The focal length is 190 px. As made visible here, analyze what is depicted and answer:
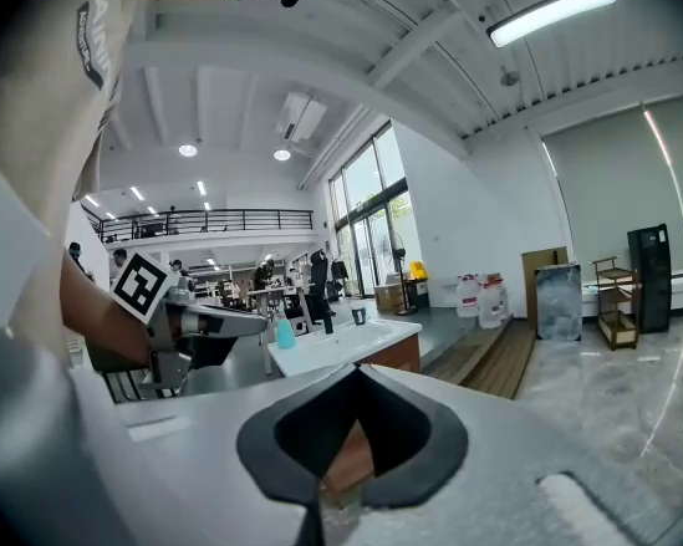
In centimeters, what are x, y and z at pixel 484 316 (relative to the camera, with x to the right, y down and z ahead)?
(159.5, 49.2, 175.5)

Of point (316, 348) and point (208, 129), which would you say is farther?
point (208, 129)

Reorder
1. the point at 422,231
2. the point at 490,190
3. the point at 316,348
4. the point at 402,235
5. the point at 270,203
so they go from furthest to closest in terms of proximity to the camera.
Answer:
the point at 270,203
the point at 402,235
the point at 422,231
the point at 490,190
the point at 316,348

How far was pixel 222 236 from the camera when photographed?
5.389m

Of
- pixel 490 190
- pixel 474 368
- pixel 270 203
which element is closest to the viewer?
pixel 474 368

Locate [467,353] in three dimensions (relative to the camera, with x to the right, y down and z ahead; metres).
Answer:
(1.066, 0.699, 1.344)

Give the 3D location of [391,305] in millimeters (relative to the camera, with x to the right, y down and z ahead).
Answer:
(899, 590, 3326)

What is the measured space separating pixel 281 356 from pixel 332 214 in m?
5.902

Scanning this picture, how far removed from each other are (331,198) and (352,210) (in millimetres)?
1390

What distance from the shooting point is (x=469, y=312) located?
1.974m

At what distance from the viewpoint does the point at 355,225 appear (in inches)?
210.54

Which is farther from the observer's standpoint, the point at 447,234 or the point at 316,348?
the point at 447,234

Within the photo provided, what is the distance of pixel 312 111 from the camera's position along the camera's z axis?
12.413ft

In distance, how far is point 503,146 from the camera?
1.736 meters

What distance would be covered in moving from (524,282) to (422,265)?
1.691 m

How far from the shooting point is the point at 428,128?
1696 millimetres

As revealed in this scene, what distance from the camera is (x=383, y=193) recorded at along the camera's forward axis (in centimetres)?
414.0

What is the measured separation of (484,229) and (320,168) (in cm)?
523.4

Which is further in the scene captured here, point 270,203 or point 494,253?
point 270,203

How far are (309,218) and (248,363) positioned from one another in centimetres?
598.1

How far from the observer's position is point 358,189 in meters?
5.011

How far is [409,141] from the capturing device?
301.9 cm

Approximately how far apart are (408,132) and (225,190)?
5979 millimetres
